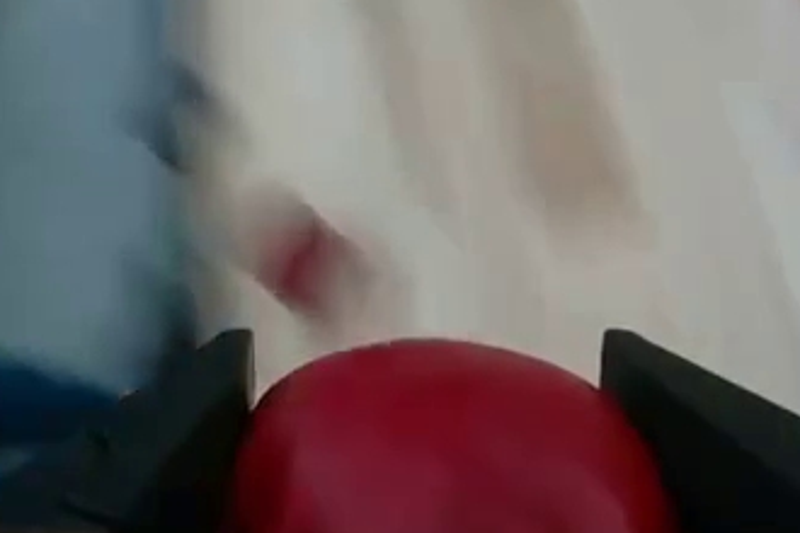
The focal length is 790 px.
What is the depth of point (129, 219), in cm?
47.0
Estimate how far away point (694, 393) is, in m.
0.083
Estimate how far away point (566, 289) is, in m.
0.328
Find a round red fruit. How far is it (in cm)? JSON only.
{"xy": [440, 502], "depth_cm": 7.2}
